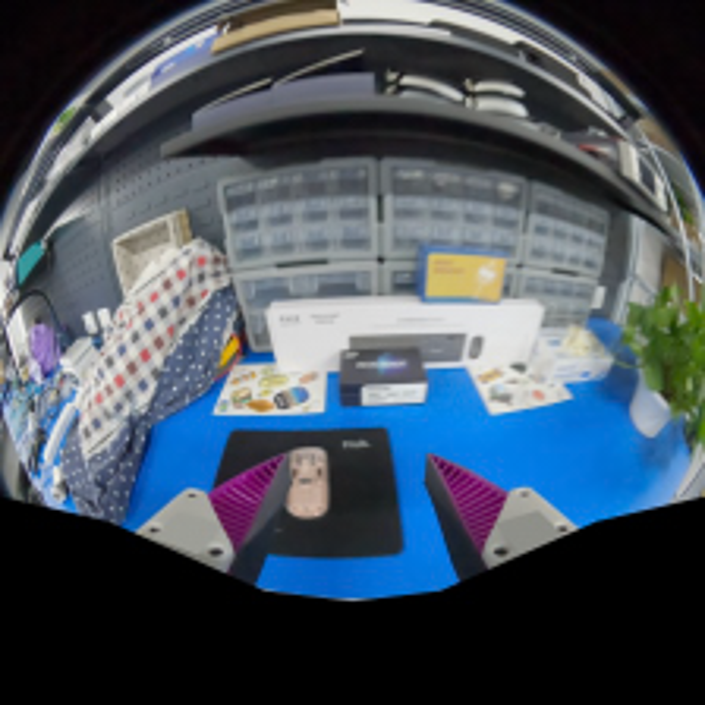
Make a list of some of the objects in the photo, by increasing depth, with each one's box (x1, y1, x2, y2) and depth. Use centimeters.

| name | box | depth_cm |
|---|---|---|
| black mouse pad | [214, 428, 403, 557] | 30.2 |
| pink toy car | [286, 447, 330, 519] | 31.2 |
| checkered cloth | [79, 239, 233, 460] | 35.2 |
| clear plastic drawer cabinet | [381, 161, 526, 261] | 41.3 |
| yellow and blue box | [419, 245, 507, 302] | 42.3 |
| clear plastic drawer cabinet | [217, 161, 378, 271] | 43.1 |
| small black box | [340, 349, 428, 406] | 45.1 |
| white tissue box | [529, 330, 614, 384] | 45.3 |
| sticker sheet | [469, 365, 573, 415] | 47.1 |
| clear plastic drawer cabinet | [381, 261, 516, 299] | 49.7 |
| clear plastic drawer cabinet | [516, 268, 598, 327] | 50.4 |
| sticker sheet | [214, 365, 327, 415] | 51.3 |
| clear plastic drawer cabinet | [236, 261, 378, 352] | 51.8 |

